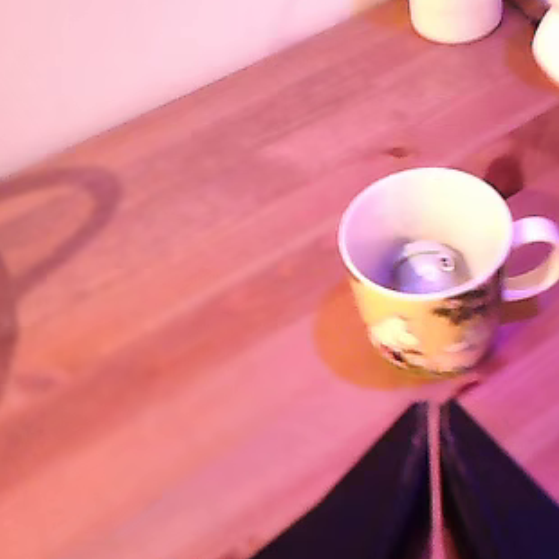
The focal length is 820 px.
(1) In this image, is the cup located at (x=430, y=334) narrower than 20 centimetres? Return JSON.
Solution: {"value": true}
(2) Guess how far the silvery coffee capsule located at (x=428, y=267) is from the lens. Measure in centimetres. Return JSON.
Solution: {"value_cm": 42.1}
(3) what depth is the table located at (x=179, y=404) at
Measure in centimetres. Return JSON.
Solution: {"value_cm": 41.6}
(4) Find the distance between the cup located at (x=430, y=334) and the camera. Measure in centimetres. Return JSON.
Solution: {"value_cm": 37.9}
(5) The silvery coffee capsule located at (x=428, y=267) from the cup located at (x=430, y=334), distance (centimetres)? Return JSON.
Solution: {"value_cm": 5.2}
